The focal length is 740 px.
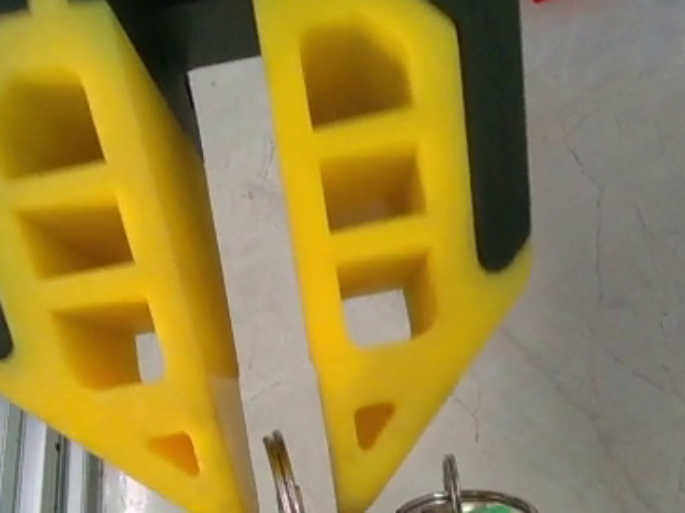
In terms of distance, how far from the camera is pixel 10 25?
0.07m

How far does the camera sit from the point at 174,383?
3.16 inches

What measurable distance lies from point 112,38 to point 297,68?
1.9 cm

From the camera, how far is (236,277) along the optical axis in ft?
1.11

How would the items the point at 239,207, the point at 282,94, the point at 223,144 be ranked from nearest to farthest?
the point at 282,94
the point at 239,207
the point at 223,144

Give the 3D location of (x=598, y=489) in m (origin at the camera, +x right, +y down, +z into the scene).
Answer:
(0.096, 0.088, 0.274)

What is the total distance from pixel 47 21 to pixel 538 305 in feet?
0.90

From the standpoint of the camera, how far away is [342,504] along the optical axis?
3.38 inches

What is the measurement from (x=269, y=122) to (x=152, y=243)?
0.32m

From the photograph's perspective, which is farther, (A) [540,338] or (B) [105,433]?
(A) [540,338]

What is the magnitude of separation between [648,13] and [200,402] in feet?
1.32

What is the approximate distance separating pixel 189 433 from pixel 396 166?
0.124 ft

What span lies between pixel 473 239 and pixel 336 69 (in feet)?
0.08

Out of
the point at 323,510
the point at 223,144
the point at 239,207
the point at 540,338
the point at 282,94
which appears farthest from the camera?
the point at 223,144

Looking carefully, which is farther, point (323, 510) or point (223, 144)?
point (223, 144)

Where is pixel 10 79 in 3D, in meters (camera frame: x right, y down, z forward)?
(-0.033, -0.018, 0.073)

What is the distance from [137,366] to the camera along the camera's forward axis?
0.307 feet

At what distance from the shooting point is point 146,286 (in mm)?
78

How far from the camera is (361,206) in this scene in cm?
8.8

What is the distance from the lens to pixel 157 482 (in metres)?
0.08

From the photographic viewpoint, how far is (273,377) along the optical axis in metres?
0.31

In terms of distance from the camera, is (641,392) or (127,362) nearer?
(127,362)

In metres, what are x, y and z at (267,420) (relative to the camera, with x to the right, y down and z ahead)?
(-0.031, 0.068, 0.298)
